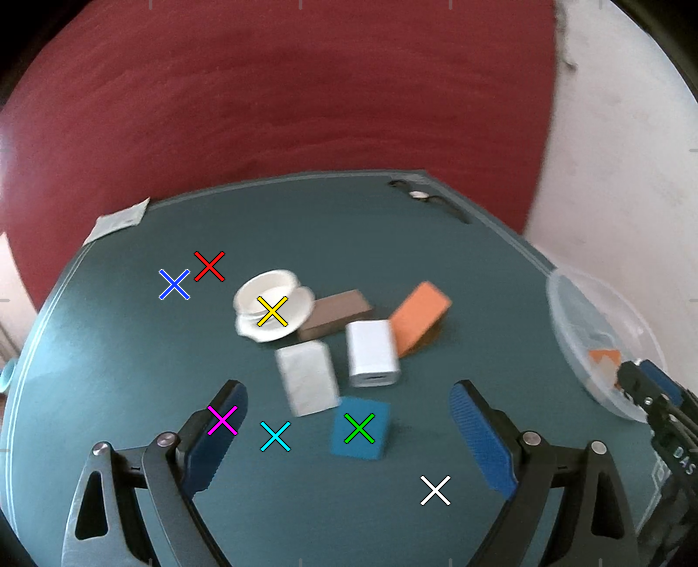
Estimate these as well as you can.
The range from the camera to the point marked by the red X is 269mm.
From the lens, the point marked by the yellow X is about 185mm away.
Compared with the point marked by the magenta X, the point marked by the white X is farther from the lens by 46mm.
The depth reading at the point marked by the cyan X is 148mm.
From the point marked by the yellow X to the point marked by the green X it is 99mm.
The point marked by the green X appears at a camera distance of 142mm.
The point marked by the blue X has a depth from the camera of 245mm.
